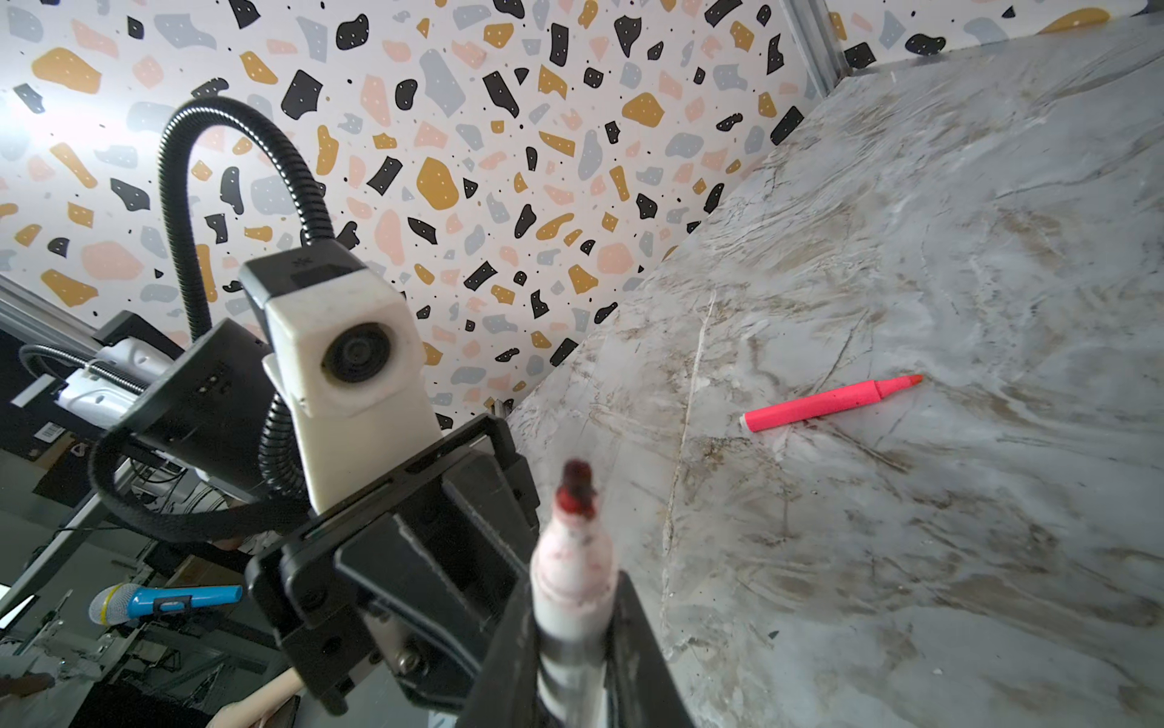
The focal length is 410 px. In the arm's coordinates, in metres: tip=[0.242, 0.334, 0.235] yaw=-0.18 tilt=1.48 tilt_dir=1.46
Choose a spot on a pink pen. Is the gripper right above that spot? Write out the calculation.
Pink pen: at (867, 392)
Spot straight below the gripper: below the image
Error right in the image ≈ 0.112 m
Error up in the image ≈ 0.174 m
Image right, in the arm's axes = (cos(yaw), sin(yaw)) = (cos(-0.18), sin(-0.18)) = (0.984, -0.179)
Image up, in the arm's axes = (-sin(yaw), cos(yaw)) = (0.179, 0.984)
Move = error right × image right + error up × image up = 0.112 × (0.984, -0.179) + 0.174 × (0.179, 0.984) = (0.141, 0.151) m
Goal = tip + move = (0.242, 0.334) + (0.141, 0.151) = (0.383, 0.485) m
Length of the move = √(0.141² + 0.151²) = 0.207 m
Lined up (within 0.02 m)? 0.207 ≥ 0.02, so no
